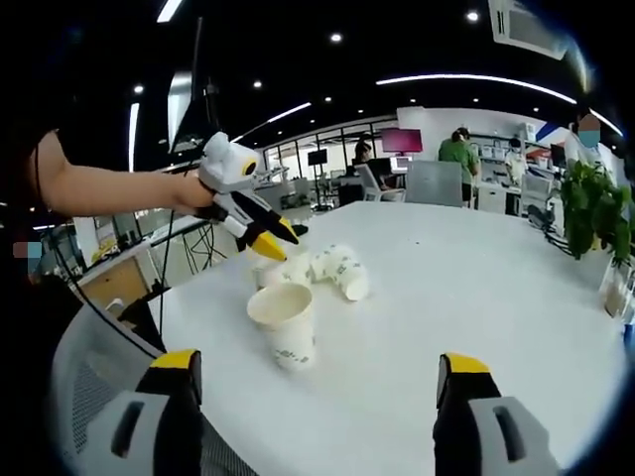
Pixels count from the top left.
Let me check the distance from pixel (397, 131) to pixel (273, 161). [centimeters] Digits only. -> 425.7
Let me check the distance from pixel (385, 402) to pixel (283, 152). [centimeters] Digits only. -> 640.7
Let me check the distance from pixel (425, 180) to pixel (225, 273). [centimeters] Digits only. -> 147.3
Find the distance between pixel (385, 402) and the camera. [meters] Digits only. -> 0.175
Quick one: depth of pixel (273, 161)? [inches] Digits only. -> 225.4
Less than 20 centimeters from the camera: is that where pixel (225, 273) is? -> No.
